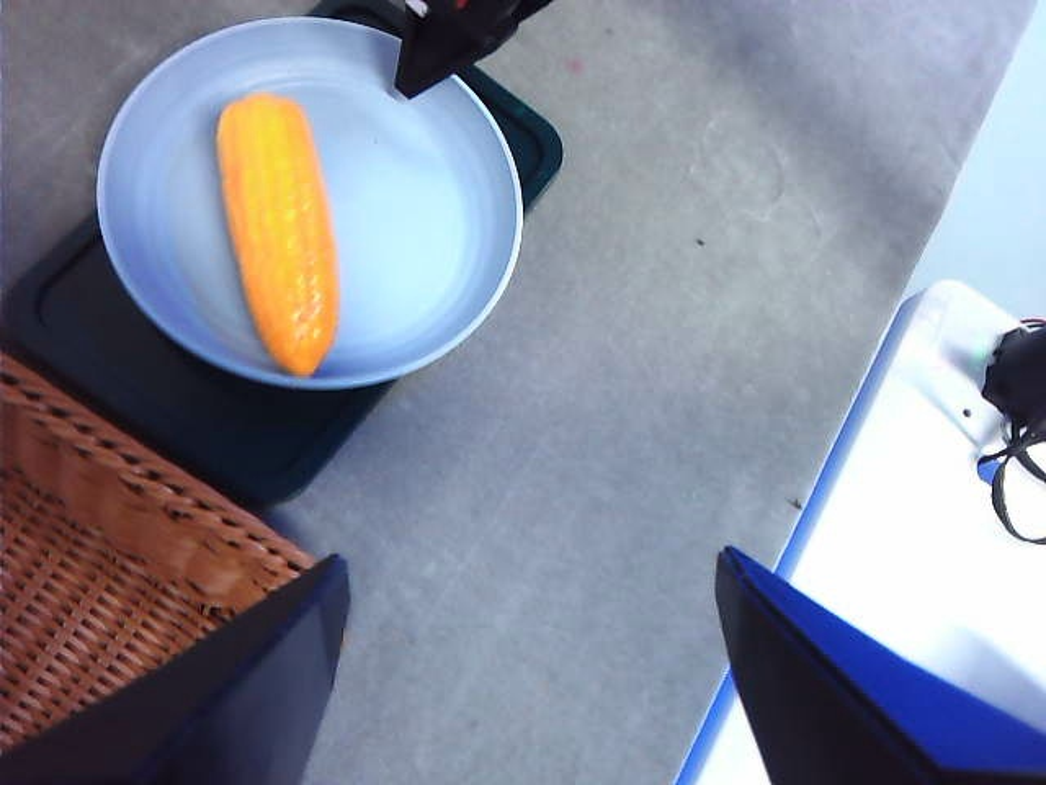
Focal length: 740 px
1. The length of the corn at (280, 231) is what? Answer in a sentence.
At its longest, the corn at (280, 231) measures roughly 14.7 centimetres.
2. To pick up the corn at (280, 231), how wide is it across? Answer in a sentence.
Measured across, the corn at (280, 231) comes to 4.7 centimetres.
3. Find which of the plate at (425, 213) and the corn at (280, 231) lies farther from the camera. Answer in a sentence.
Looking at the plate at (425, 213) and the corn at (280, 231), the one further back is the plate.
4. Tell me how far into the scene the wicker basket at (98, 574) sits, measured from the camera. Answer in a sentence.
In this image, the depth of the wicker basket at (98, 574) is roughly 32.1 centimetres.
